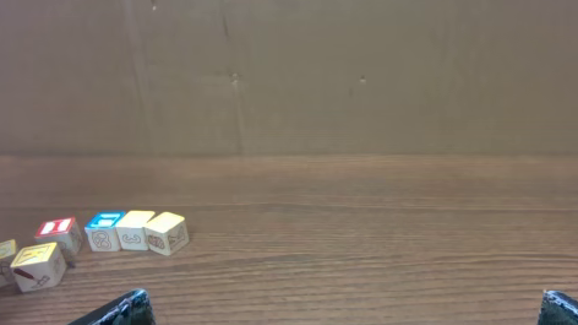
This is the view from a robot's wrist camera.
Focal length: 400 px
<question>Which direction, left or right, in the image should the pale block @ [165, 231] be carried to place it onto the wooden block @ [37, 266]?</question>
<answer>left</answer>
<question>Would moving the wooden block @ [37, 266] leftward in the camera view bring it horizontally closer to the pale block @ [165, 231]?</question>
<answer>no</answer>
